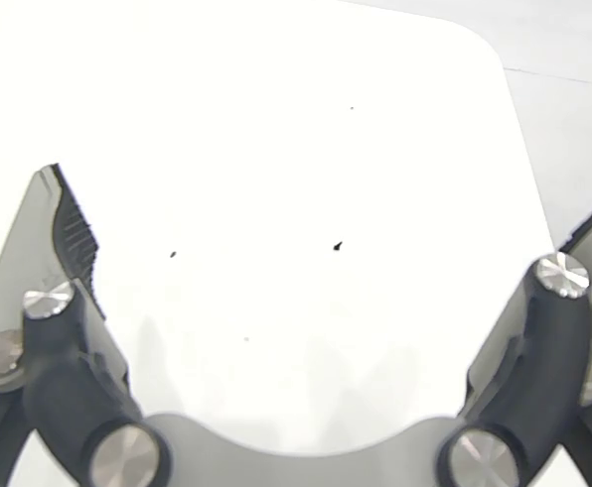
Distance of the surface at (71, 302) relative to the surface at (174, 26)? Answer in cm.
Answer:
About 32 cm.
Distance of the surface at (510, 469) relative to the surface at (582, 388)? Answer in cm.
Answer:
About 2 cm.
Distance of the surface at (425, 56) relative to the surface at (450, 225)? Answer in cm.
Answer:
About 16 cm.
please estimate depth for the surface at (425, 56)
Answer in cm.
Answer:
About 37 cm.
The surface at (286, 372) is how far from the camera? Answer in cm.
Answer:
About 25 cm.
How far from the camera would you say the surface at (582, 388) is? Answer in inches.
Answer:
About 3 in.
